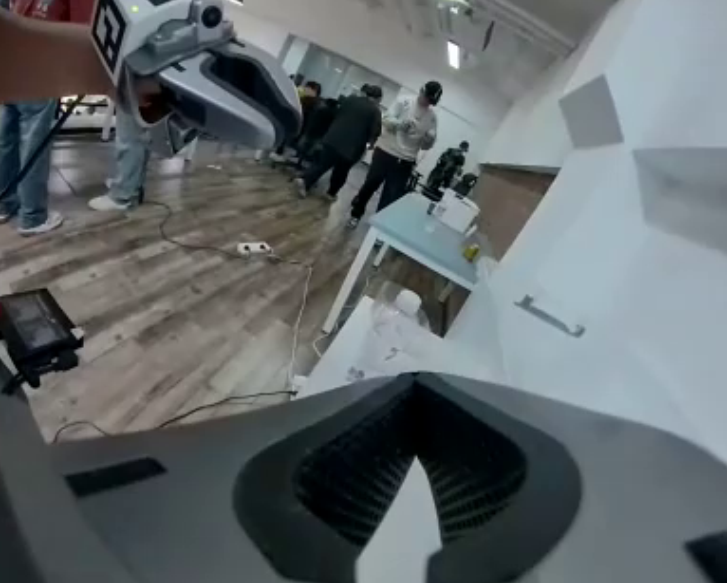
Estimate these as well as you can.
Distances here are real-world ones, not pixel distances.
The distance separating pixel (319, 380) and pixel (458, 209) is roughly 1.596 meters.
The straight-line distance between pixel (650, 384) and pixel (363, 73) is 5.311 meters.
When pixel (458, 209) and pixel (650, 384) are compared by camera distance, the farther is pixel (458, 209).
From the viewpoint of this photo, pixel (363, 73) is 4.013 meters away.
